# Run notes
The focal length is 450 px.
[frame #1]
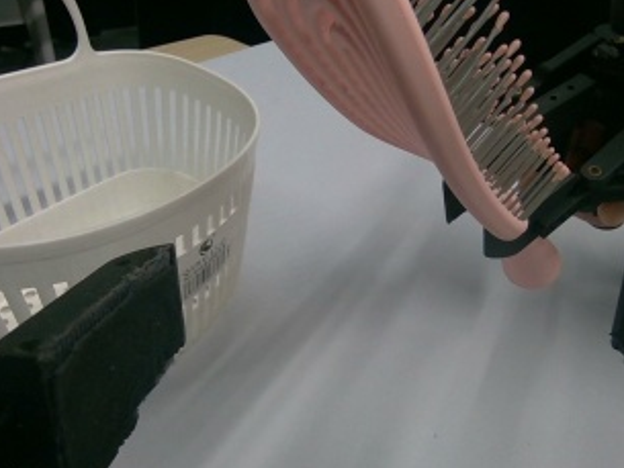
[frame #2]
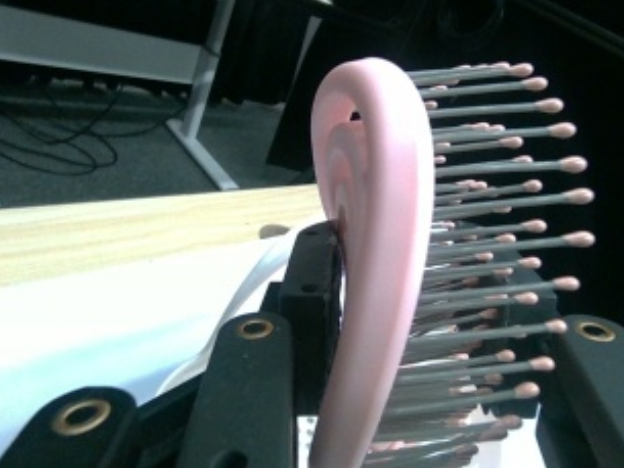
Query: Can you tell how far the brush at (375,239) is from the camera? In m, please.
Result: Looks like 0.057 m.
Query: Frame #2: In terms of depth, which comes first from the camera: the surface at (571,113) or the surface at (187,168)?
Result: The surface at (571,113) is in front.
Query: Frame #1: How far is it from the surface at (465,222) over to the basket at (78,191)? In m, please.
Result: That's roughly 0.267 m.
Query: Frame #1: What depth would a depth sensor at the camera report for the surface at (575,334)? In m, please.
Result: Depth: 0.273 m.
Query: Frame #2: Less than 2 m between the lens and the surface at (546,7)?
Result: yes
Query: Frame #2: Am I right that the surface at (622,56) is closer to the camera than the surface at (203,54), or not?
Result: yes
